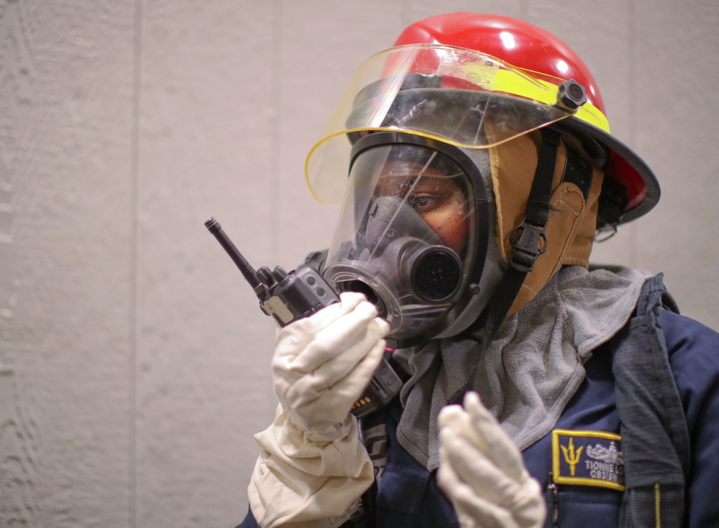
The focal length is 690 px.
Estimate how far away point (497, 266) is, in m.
0.69
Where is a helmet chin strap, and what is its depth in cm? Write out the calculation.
Pixel: (520, 250)
Edges: (456, 403), (559, 133)
Apparent span = √((559 − 456)² + (403 − 133)²) = 289 px
True span ≈ 28.9 cm
Distance from the camera = focal length × true span ÷ apparent span = 690 × 28.9 ÷ 289 = 69.0 cm
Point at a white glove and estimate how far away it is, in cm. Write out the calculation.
Pixel: (328, 364)
Edges: (299, 429), (361, 294)
Apparent span = √((361 − 299)² + (429 − 294)²) = 149 px
True span ≈ 12.5 cm
Distance from the camera = focal length × true span ÷ apparent span = 690 × 12.5 ÷ 149 = 57.9 cm
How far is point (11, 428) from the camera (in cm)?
87.6
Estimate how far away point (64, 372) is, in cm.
89.9
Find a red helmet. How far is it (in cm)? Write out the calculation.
Pixel: (550, 69)
Edges: (451, 13), (658, 185)
Apparent span = √((658 − 451)² + (185 − 13)²) = 269 px
True span ≈ 28.1 cm
Distance from the camera = focal length × true span ÷ apparent span = 690 × 28.1 ÷ 269 = 72.1 cm
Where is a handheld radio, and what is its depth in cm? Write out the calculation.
Pixel: (303, 304)
Edges: (211, 218), (392, 398)
Apparent span = √((392 − 211)² + (398 − 218)²) = 255 px
True span ≈ 23.6 cm
Distance from the camera = focal length × true span ÷ apparent span = 690 × 23.6 ÷ 255 = 63.9 cm
